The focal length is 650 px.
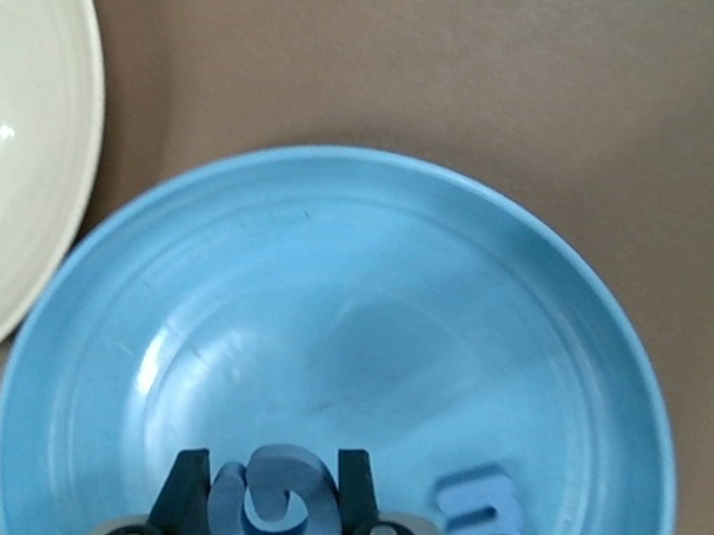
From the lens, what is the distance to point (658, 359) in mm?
210

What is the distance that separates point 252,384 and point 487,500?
3.26 inches

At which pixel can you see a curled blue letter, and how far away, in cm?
[277, 500], 14.9 cm

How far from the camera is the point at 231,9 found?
19.9 centimetres

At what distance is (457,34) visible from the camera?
19.9 cm

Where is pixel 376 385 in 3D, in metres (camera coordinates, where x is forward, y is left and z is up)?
(0.209, -0.006, -0.038)

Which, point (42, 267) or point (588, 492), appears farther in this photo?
point (588, 492)

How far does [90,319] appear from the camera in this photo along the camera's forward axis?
19.6cm

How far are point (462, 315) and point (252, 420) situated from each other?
0.076 m

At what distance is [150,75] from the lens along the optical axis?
0.202m

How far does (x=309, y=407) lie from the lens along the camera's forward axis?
210mm

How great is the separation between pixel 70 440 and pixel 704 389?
0.667 ft

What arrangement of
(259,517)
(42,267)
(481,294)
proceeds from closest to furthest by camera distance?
(259,517)
(42,267)
(481,294)

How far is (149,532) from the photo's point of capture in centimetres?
11.7

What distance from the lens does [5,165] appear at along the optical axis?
202mm

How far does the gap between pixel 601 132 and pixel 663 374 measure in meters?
0.079

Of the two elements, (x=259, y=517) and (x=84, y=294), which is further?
(x=84, y=294)

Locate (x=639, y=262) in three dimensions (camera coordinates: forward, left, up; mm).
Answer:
(207, -88, 2)
